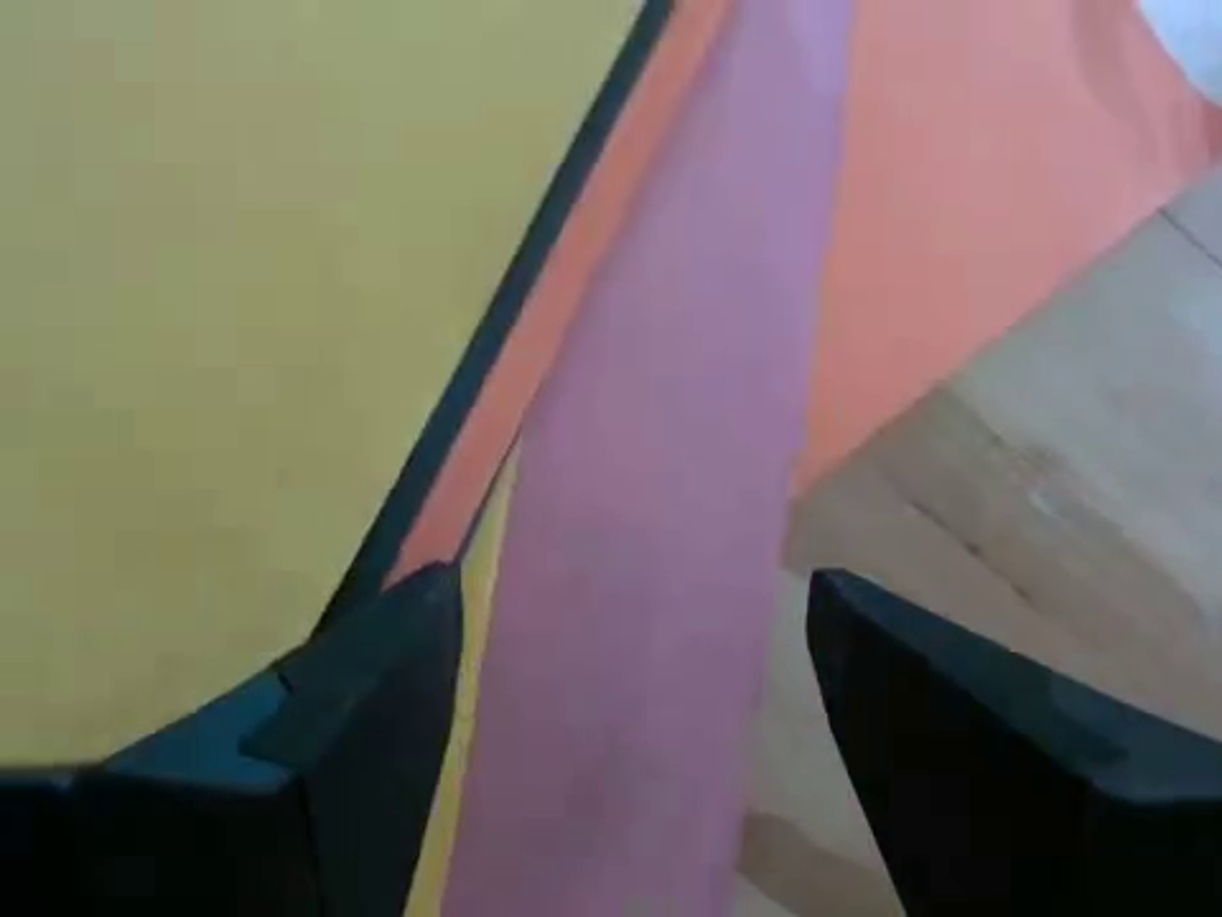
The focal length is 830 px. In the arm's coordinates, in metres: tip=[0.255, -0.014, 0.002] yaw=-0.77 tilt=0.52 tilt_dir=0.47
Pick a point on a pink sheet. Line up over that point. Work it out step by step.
Pink sheet: at (668, 421)
Spot straight below the gripper: (611, 598)
Error right in the picture: about 0.010 m
Error up in the picture: about 0.027 m
Picture right, in the arm's axes = (cos(yaw), sin(yaw)) = (cos(-0.77), sin(-0.77)) = (0.718, -0.696)
Picture up, in the arm's axes = (-sin(yaw), cos(yaw)) = (0.696, 0.718)
Move = error right * picture right + error up * picture up = 0.010 * (0.718, -0.696) + 0.027 * (0.696, 0.718) = (0.026, 0.012) m
Goal = tip + move = (0.255, -0.014) + (0.026, 0.012) = (0.281, -0.002) m
Distance to move = sqrt(0.026^2 + 0.012^2) = 0.029 m
Lined up before the move (within 0.02 m)? 0.029 >= 0.02, so no
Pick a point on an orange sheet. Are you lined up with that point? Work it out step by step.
Orange sheet: at (1029, 118)
Spot straight below the gripper: (611, 598)
Error right in the picture: about 0.083 m
Error up in the picture: about 0.089 m
Picture right, in the arm's axes = (cos(yaw), sin(yaw)) = (cos(-0.77), sin(-0.77)) = (0.718, -0.696)
Picture up, in the arm's axes = (-sin(yaw), cos(yaw)) = (0.696, 0.718)
Move = error right * picture right + error up * picture up = 0.083 * (0.718, -0.696) + 0.089 * (0.696, 0.718) = (0.122, 0.006) m
Goal = tip + move = (0.255, -0.014) + (0.122, 0.006) = (0.377, -0.008) m
Distance to move = sqrt(0.122^2 + 0.006^2) = 0.122 m
Lined up (within 0.02 m)? 0.122 >= 0.02, so no
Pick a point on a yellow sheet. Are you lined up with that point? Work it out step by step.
Yellow sheet: at (136, 217)
Spot straight below the gripper: (611, 598)
Error right in the picture: about -0.071 m
Error up in the picture: about 0.054 m
Picture right, in the arm's axes = (cos(yaw), sin(yaw)) = (cos(-0.77), sin(-0.77)) = (0.718, -0.696)
Picture up, in the arm's axes = (-sin(yaw), cos(yaw)) = (0.696, 0.718)
Move = error right * picture right + error up * picture up = -0.071 * (0.718, -0.696) + 0.054 * (0.696, 0.718) = (-0.013, 0.088) m
Goal = tip + move = (0.255, -0.014) + (-0.013, 0.088) = (0.242, 0.074) m
Distance to move = sqrt((-0.013)^2 + 0.088^2) = 0.089 m
Lined up (within 0.02 m)? 0.089 >= 0.02, so no
